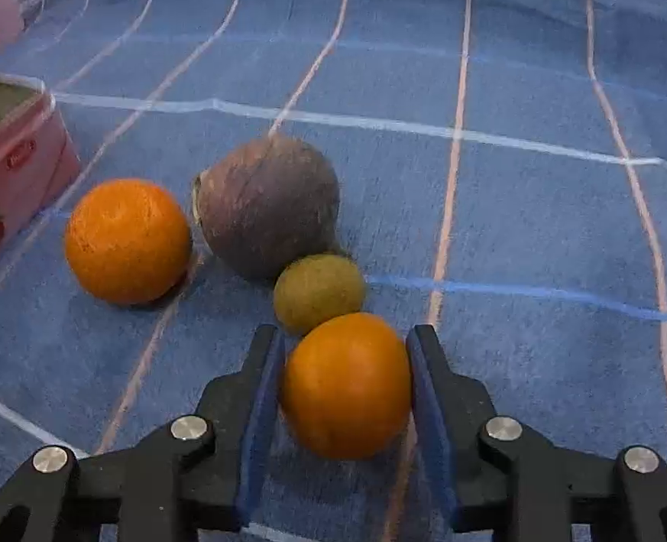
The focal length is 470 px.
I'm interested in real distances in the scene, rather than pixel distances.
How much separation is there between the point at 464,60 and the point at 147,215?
8.51 inches

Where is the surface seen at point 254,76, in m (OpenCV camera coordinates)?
(-0.048, -0.115, 0.261)

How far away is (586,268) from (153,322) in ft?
0.516

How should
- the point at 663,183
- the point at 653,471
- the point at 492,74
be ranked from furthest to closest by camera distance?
the point at 492,74 → the point at 663,183 → the point at 653,471

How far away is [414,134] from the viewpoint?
0.216m

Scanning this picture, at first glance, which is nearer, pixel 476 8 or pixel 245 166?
pixel 245 166

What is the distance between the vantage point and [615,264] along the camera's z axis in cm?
15.6

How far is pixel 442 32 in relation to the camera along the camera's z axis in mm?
280

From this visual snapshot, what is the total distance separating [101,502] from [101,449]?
0.235ft

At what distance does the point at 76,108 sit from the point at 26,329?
16.8cm

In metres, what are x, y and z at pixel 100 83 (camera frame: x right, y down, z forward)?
(-0.160, -0.123, 0.273)

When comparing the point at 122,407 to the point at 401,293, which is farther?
the point at 401,293

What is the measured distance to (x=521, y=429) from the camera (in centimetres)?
7.7

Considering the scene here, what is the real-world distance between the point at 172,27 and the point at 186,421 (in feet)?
1.101

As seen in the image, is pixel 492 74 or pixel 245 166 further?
pixel 492 74

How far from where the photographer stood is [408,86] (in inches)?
9.61

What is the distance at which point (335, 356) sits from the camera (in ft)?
0.347

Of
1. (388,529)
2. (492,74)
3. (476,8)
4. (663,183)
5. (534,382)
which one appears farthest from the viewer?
(476,8)

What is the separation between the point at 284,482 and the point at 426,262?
9.0cm

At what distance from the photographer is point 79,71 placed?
0.289m

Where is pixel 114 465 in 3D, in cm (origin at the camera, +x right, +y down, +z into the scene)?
(-3.9, 3.6, 7.4)

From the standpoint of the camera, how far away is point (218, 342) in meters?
0.153

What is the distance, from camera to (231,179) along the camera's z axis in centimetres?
14.0
